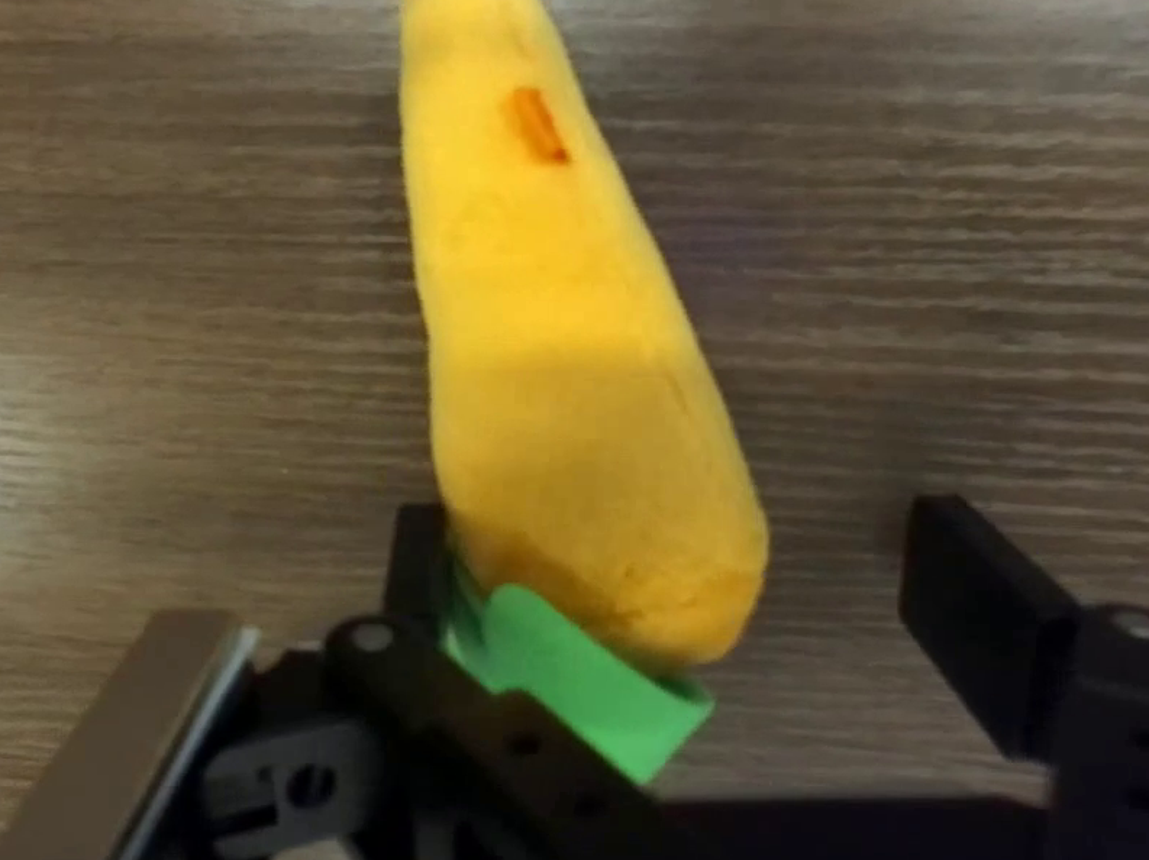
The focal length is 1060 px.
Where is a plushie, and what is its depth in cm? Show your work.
Location: (577, 313)
Opposite edges: (427, 336), (660, 251)
Apparent size = √((660 - 427)² + (336 - 251)²) = 248 px
Physical size ≈ 3.5 cm
Distance = focal length · physical size / apparent size = 1060 · 3.5 / 248 = 15.0 cm
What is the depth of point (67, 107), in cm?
17.9
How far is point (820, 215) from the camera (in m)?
0.17
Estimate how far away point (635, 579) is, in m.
0.15
